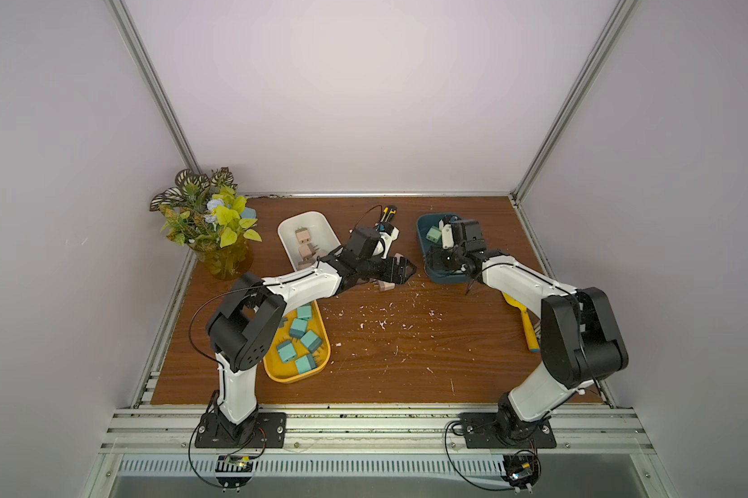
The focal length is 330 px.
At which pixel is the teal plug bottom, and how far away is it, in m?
(311, 341), 0.856 m
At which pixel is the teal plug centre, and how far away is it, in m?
(298, 327), 0.887 m
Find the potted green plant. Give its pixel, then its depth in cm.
(207, 214), 84.8 cm
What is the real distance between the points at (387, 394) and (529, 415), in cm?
31.3
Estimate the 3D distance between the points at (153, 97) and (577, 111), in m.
1.22
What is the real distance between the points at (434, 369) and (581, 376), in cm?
41.9
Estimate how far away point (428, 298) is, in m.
0.96
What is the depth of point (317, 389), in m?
0.81
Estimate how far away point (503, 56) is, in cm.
110.3
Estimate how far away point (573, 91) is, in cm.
92.7
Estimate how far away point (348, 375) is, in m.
0.83
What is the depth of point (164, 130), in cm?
100.9
